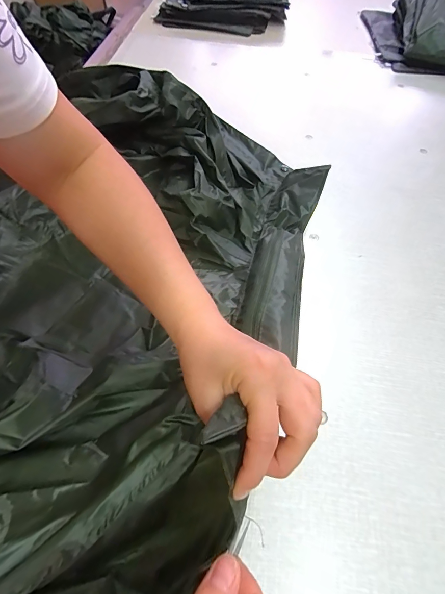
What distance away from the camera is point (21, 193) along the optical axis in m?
0.439

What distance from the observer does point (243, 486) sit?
21.0 centimetres

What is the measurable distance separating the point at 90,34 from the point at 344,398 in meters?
1.656

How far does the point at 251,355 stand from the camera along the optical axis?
0.714ft

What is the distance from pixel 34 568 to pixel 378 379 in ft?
1.114

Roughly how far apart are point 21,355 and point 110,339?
8.8 centimetres

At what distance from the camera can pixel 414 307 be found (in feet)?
1.398

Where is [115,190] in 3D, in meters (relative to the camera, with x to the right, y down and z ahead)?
(-0.091, -0.094, 0.277)

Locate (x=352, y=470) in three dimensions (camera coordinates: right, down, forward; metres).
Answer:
(0.129, 0.165, 0.341)

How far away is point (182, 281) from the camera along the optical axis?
26.9 centimetres

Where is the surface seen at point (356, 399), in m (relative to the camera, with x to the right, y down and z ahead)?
(0.149, 0.109, 0.373)

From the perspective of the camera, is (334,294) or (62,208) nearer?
(62,208)

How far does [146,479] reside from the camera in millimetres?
276

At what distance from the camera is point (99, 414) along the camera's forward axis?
341 mm

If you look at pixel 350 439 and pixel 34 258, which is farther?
pixel 34 258

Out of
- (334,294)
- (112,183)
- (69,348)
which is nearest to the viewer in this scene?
(112,183)

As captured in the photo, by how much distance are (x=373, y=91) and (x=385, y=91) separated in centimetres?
5.2

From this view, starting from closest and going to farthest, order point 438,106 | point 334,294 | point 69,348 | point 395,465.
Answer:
point 395,465
point 69,348
point 334,294
point 438,106

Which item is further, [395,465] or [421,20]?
[421,20]

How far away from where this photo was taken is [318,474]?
13.30 inches

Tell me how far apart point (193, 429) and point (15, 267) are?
0.312 m

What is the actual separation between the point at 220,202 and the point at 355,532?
377 millimetres

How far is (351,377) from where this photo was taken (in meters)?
0.383
